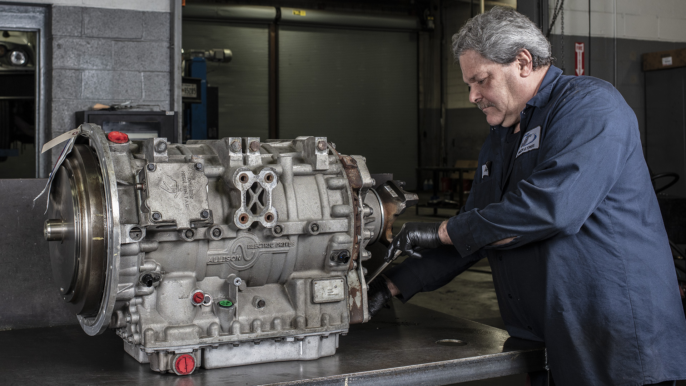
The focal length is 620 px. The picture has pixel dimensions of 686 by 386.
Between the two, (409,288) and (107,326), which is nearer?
(107,326)

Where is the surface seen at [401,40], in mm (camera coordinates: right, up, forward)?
(1079, 2826, 11516)

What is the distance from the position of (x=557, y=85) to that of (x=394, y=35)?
10260mm

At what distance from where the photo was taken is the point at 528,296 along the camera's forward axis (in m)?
1.54

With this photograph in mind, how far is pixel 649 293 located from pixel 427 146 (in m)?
10.7

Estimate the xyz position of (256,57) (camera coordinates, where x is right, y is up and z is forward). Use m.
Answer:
(-1.44, 2.26, 10.31)

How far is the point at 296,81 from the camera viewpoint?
10.7 m

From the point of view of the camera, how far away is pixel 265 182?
136cm

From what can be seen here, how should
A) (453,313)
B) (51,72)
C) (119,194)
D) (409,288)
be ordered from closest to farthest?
1. (119,194)
2. (409,288)
3. (51,72)
4. (453,313)

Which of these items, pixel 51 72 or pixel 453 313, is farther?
pixel 453 313

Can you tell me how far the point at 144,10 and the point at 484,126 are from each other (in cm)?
790

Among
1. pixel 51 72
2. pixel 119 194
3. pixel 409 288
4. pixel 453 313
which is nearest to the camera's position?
pixel 119 194

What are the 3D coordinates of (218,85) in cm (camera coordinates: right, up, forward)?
(-203, 175, 1011)

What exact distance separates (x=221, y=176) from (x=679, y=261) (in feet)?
12.6

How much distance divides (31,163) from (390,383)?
312 centimetres

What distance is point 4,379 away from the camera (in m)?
1.36

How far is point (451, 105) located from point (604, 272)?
10194 mm

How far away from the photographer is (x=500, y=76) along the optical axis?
1.56m

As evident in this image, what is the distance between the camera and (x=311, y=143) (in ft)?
4.88

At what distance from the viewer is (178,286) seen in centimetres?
137

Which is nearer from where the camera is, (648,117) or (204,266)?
(204,266)

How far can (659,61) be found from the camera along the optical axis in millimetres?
4449

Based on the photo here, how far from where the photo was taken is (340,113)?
11164 millimetres
